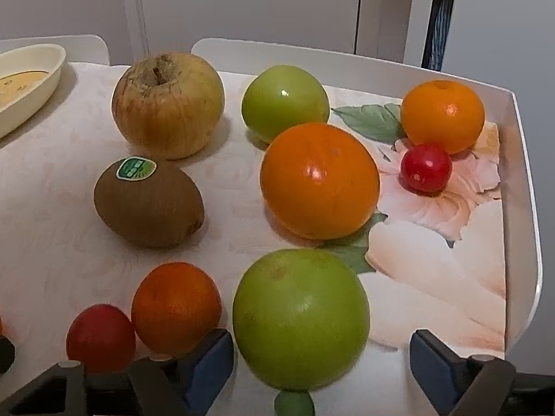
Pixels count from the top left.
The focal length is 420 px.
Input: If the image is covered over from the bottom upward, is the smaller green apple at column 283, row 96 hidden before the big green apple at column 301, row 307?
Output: no
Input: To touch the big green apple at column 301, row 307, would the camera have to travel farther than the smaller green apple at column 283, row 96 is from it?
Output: no
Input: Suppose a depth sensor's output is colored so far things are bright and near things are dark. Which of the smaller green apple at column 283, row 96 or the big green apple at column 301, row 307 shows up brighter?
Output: the smaller green apple
